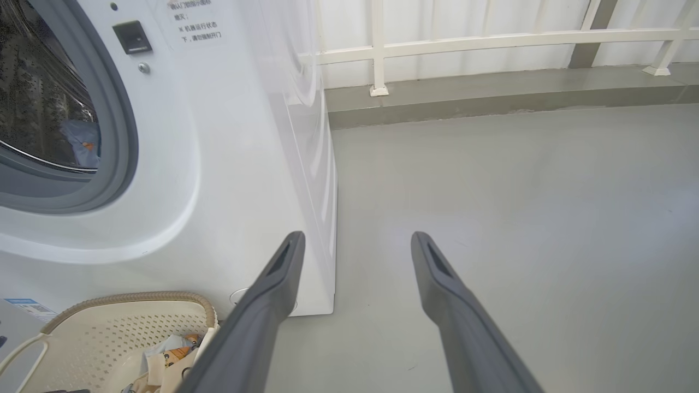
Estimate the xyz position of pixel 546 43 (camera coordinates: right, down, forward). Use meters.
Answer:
(0.690, -0.552, 0.905)

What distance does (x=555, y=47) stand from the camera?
101.5 cm

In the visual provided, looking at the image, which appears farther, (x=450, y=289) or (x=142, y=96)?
(x=142, y=96)

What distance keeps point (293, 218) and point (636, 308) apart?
0.581 metres

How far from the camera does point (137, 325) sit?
43.0cm

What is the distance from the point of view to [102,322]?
16.36 inches

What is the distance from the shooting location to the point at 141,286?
1.274 ft

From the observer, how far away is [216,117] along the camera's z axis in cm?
21.9

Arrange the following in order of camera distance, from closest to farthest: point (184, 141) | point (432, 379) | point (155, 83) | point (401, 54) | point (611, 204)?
point (155, 83), point (184, 141), point (432, 379), point (611, 204), point (401, 54)

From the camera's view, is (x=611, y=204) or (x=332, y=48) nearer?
(x=611, y=204)

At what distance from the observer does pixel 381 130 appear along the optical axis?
3.237 ft

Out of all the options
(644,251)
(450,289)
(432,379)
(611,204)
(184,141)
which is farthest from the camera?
(611,204)

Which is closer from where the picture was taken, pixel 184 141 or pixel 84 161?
pixel 184 141

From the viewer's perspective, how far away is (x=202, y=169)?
0.833 feet

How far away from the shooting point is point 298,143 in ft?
0.990

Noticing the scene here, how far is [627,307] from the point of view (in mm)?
425

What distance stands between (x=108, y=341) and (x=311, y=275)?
0.390 metres

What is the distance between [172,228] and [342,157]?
617 mm

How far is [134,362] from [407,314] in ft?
1.636

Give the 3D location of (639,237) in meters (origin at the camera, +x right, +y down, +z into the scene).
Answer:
(0.596, 0.080, 0.523)

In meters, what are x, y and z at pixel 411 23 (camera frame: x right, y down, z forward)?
(0.204, -0.594, 0.883)

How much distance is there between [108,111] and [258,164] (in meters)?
0.141

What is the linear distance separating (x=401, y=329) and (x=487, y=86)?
0.944 meters
